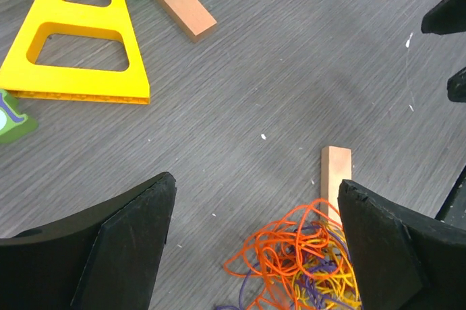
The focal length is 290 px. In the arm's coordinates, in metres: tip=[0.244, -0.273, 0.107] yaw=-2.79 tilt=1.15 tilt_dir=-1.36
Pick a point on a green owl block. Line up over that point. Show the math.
Green owl block: at (2, 125)
Going straight down, the gripper lands at: (220, 200)
Error right in the image ≈ -0.146 m
Error up in the image ≈ 0.042 m
Image right, in the arm's axes = (cos(yaw), sin(yaw)) = (cos(-2.79), sin(-2.79)) = (-0.939, -0.344)
Image up, in the arm's axes = (-sin(yaw), cos(yaw)) = (0.344, -0.939)
Move = error right · image right + error up · image up = -0.146 · (-0.939, -0.344) + 0.042 · (0.344, -0.939) = (0.152, 0.011) m
Goal = tip + move = (0.244, -0.273) + (0.152, 0.011) = (0.396, -0.262) m
Distance to move = √(0.152² + 0.011²) = 0.152 m
Already lined up (within 0.02 m)? 0.152 ≥ 0.02, so no
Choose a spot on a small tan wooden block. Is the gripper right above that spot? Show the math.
Small tan wooden block: at (187, 11)
Going straight down, the gripper lands at: (220, 200)
Error right in the image ≈ -0.039 m
Error up in the image ≈ 0.158 m
Image right, in the arm's axes = (cos(yaw), sin(yaw)) = (cos(-2.79), sin(-2.79)) = (-0.939, -0.344)
Image up, in the arm's axes = (-sin(yaw), cos(yaw)) = (0.344, -0.939)
Move = error right · image right + error up · image up = -0.039 · (-0.939, -0.344) + 0.158 · (0.344, -0.939) = (0.091, -0.135) m
Goal = tip + move = (0.244, -0.273) + (0.091, -0.135) = (0.335, -0.408) m
Distance to move = √(0.091² + (-0.135)²) = 0.163 m
Lined up (within 0.02 m)? 0.163 ≥ 0.02, so no
